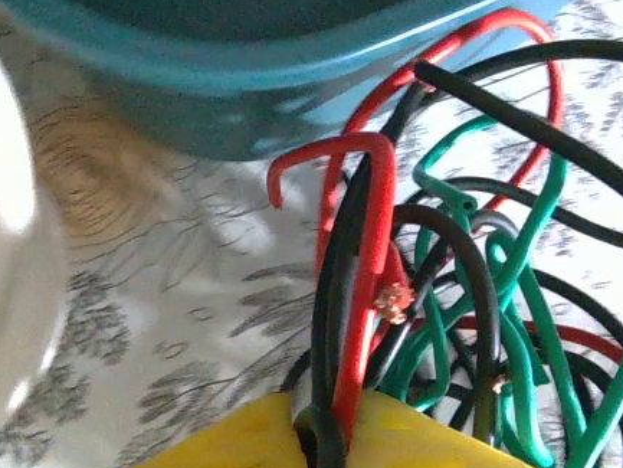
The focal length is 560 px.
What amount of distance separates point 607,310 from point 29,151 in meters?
0.148

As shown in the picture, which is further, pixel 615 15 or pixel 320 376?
pixel 615 15

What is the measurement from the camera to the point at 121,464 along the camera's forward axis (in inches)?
4.89

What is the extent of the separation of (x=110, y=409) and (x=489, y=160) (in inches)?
4.52

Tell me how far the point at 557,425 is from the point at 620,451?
0.018 metres

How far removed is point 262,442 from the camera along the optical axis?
2.99 inches

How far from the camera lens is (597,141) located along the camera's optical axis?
0.158m

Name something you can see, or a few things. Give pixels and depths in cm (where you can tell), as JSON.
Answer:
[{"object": "teal bin", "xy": [287, 66], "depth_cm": 8.0}, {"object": "cables", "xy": [482, 282]}]

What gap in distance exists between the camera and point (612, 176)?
0.082 meters

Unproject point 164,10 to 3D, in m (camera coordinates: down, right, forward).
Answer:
(-0.061, -0.040, 0.151)

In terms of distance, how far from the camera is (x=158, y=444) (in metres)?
0.126

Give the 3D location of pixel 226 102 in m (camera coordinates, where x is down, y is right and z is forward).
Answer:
(-0.023, -0.015, 0.097)

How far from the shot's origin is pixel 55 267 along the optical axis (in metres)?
0.133

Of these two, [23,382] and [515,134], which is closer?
[23,382]

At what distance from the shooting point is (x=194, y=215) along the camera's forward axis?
141 mm

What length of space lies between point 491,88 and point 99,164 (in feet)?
0.359

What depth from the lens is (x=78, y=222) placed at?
0.137 m
